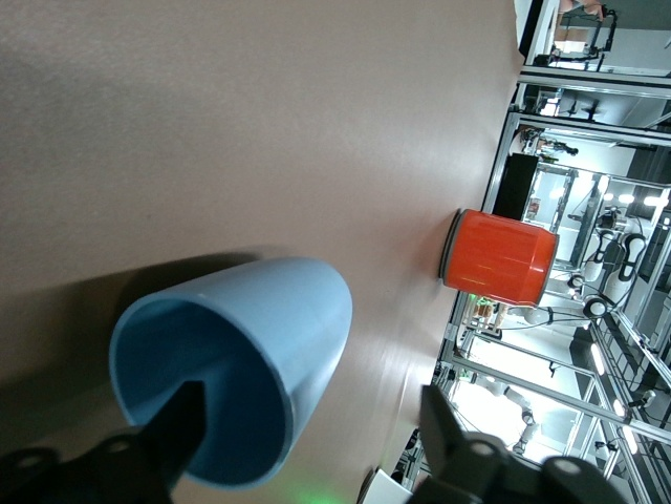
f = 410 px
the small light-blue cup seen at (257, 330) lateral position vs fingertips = left by 17 millimetres
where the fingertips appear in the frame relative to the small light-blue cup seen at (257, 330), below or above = below
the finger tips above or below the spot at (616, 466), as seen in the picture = above
